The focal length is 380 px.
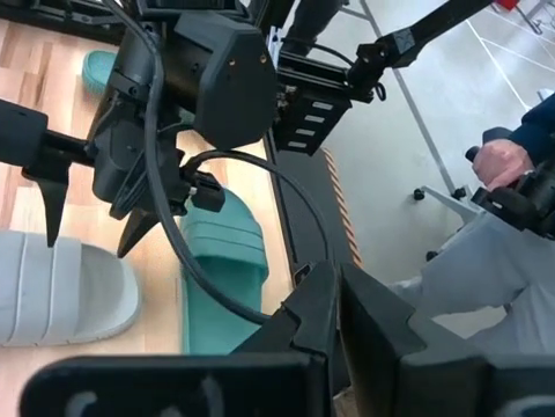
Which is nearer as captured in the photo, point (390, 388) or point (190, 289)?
point (390, 388)

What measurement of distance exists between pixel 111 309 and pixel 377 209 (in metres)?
1.681

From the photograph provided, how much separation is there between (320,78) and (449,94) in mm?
2573

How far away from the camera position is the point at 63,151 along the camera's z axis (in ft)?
0.964

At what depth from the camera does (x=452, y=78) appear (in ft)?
10.080

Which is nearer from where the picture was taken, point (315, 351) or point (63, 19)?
point (315, 351)

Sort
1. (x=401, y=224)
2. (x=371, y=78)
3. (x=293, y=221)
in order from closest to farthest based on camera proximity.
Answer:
(x=293, y=221)
(x=371, y=78)
(x=401, y=224)

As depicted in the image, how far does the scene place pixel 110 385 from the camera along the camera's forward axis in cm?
3.7

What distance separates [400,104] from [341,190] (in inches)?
41.27

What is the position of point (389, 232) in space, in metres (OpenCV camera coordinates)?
(0.567, 0.120, 1.859)

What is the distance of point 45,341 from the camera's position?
1.142 ft

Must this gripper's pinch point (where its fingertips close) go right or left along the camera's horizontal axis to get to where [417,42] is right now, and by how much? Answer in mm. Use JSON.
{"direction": "right", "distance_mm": 245}

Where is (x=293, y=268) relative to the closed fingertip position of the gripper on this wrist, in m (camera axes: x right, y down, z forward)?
(0.005, 0.063, 0.413)

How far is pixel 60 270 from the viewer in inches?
14.14

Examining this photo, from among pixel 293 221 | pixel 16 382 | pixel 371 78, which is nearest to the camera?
pixel 16 382

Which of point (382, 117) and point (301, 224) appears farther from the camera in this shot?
point (382, 117)

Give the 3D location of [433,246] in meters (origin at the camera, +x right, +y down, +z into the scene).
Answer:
(0.828, 0.200, 1.931)

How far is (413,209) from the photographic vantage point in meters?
2.025

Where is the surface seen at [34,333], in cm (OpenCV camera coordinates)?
(-21.0, 10.8, 33.5)

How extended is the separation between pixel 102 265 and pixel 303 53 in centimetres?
56.1

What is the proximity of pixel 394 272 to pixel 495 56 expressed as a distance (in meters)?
3.268

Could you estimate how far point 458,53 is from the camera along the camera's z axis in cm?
339.7

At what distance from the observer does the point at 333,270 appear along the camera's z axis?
9.7 cm

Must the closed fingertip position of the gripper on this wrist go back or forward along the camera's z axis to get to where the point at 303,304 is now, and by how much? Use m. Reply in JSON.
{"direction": "back", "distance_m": 0.032}

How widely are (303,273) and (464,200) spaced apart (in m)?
2.005

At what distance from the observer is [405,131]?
2383 mm

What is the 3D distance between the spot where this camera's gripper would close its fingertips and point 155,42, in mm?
209
